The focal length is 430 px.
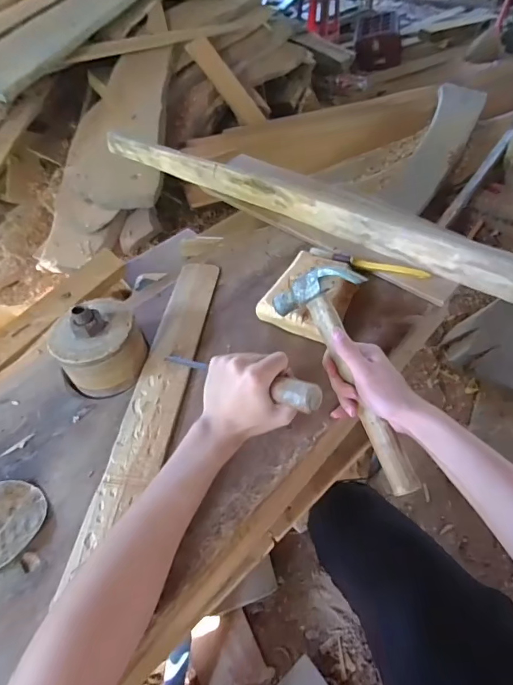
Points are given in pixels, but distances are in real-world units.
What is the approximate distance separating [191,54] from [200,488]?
2401mm

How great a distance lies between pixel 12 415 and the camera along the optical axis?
22.62 inches

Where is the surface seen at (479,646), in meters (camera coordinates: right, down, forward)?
(0.271, 0.367, 0.522)

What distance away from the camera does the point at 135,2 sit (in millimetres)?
2182

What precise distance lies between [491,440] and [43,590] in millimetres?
1164

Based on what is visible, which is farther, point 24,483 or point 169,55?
point 169,55

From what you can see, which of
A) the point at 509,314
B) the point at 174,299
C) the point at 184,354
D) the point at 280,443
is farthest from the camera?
the point at 509,314

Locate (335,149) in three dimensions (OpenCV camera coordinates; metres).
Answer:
(0.456, -1.106, 2.398)

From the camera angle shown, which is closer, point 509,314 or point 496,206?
point 509,314

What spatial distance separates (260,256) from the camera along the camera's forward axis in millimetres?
711

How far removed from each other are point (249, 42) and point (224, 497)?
8.553 feet

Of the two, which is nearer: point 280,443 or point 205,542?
point 205,542

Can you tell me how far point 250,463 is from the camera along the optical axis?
0.496 m

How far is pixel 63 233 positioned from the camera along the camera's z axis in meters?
1.708

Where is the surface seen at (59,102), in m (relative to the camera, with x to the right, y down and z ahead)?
(-0.911, -1.123, 2.060)

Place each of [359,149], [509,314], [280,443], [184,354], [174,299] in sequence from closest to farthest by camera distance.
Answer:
[280,443] < [184,354] < [174,299] < [509,314] < [359,149]

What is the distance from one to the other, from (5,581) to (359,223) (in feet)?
2.037

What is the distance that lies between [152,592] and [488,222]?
1.953 meters

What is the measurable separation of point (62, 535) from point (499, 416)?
3.891 ft

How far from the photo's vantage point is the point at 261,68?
2328 millimetres

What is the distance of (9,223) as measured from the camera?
2070 mm

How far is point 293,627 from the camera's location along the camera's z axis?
41.15 inches

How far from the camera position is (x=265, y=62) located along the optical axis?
2.348 m
